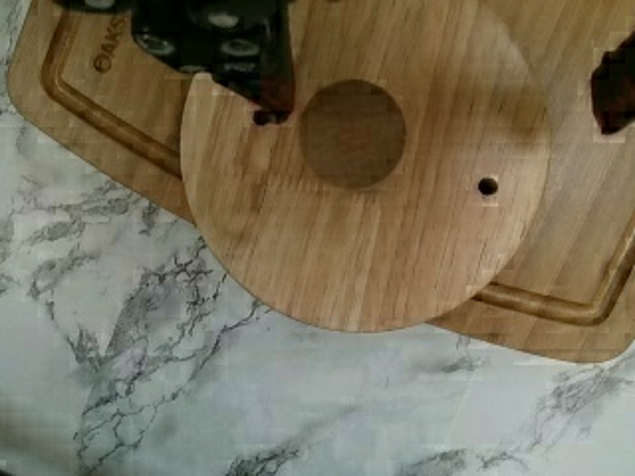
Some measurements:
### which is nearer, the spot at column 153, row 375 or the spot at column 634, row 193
the spot at column 634, row 193

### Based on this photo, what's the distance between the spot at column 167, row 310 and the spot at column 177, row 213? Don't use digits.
five centimetres

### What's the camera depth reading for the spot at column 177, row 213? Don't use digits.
twenty-seven centimetres

